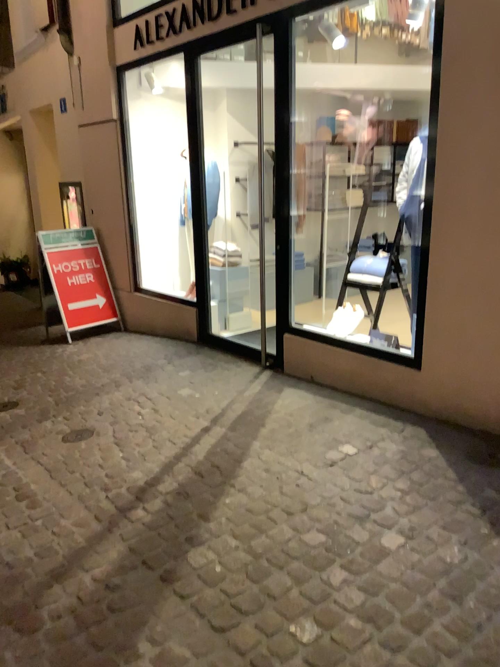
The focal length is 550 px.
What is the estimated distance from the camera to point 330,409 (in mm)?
3553

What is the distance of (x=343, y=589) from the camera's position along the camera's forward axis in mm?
1918

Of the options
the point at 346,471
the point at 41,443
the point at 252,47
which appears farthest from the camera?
the point at 252,47

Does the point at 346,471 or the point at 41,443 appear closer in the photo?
the point at 346,471

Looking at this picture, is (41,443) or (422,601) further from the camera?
(41,443)

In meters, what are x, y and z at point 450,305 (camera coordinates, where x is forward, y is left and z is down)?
(3.07, -1.12, -0.12)

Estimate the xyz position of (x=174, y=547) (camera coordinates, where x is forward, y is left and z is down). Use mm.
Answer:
(2217, 298, 884)

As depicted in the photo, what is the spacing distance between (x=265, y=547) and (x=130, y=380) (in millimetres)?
2436

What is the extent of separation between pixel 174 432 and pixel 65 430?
0.73 m

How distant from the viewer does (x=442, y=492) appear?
8.11 ft

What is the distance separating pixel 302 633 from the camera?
1727mm

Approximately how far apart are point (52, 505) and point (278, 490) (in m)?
1.06

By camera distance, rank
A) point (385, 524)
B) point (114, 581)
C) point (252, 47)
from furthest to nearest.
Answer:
1. point (252, 47)
2. point (385, 524)
3. point (114, 581)

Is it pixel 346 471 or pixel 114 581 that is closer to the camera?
pixel 114 581

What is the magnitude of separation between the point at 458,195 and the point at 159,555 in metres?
2.28

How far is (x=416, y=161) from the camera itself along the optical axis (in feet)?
11.7

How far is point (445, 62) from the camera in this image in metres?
2.82

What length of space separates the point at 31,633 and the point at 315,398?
2.32m

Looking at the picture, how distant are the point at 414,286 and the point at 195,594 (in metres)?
2.54

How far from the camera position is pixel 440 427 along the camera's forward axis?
3137 millimetres

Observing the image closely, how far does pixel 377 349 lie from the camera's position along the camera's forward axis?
3559 millimetres

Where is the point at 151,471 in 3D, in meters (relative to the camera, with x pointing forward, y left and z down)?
(2.86, 0.51, 0.75)

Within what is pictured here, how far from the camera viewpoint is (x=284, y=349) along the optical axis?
4195 millimetres
